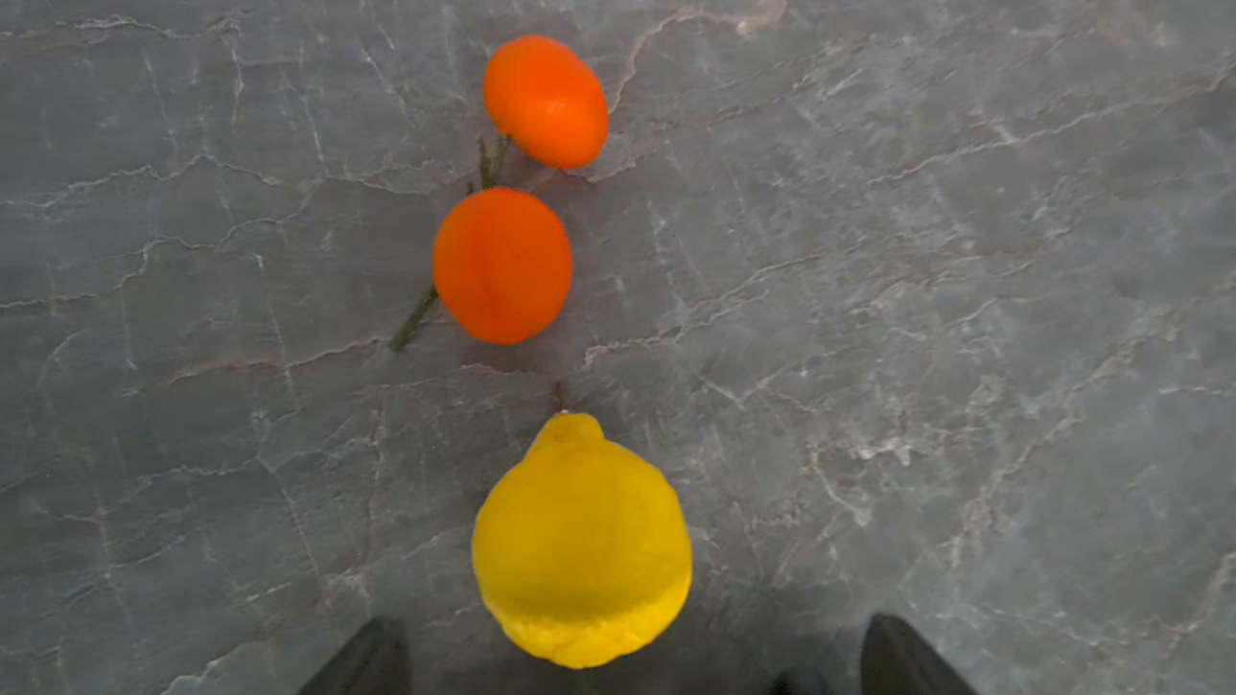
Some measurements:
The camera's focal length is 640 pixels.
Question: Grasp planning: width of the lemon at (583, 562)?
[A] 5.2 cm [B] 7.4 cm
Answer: [A] 5.2 cm

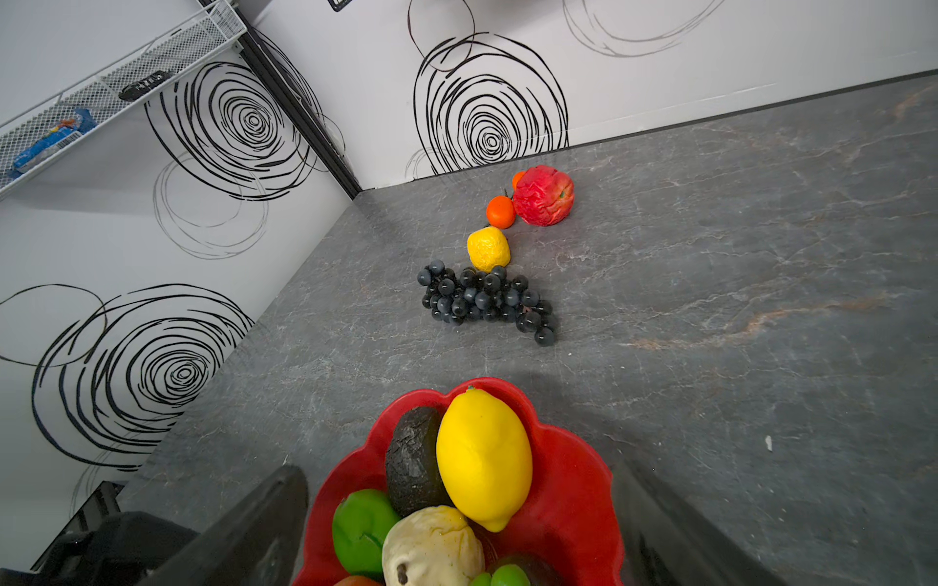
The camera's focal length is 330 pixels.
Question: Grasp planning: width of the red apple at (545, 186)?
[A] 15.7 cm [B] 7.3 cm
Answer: [B] 7.3 cm

